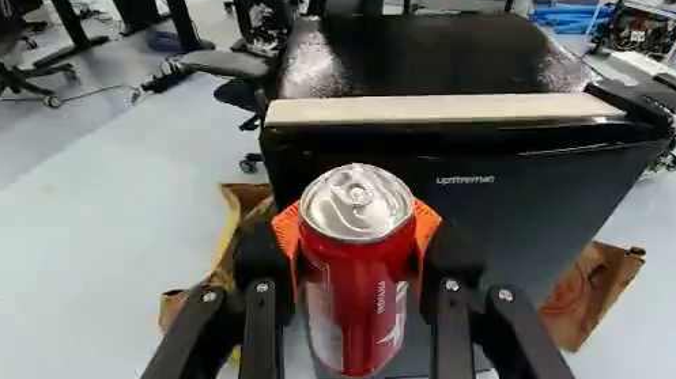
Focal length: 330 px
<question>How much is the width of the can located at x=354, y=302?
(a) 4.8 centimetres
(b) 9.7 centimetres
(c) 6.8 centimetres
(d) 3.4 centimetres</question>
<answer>a</answer>
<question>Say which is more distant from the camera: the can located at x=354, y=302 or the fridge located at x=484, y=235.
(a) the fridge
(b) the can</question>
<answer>a</answer>
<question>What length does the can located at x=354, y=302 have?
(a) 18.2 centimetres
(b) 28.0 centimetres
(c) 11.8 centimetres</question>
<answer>c</answer>
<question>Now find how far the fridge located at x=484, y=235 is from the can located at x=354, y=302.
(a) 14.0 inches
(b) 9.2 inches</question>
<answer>a</answer>
